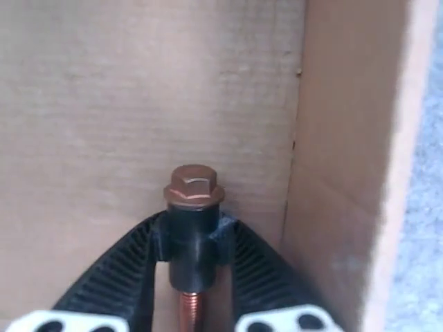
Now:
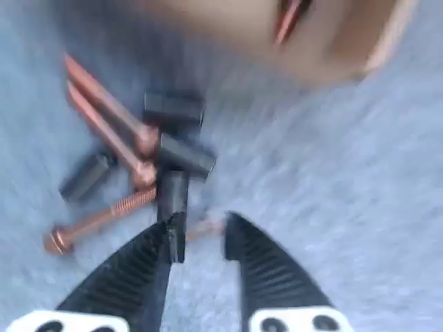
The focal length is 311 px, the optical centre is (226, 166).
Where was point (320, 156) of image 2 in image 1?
out of view
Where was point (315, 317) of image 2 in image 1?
on the gripper
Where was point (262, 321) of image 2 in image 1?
on the gripper
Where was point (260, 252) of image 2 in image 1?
on the gripper
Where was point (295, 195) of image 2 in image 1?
out of view
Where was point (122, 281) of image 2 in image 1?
on the gripper
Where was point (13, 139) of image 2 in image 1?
out of view
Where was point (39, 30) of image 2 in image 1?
out of view
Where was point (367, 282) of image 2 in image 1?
out of view
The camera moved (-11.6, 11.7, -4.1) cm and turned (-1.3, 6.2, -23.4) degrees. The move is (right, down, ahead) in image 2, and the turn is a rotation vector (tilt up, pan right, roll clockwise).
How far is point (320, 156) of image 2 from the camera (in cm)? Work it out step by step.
Same point in image 1: out of view, so can't triangulate
Depth by eye ≈ 18.9 cm
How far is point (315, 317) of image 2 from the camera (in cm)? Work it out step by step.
Same point in image 1: it moves with the camera, so can't triangulate
Depth by eye ≈ 7.7 cm
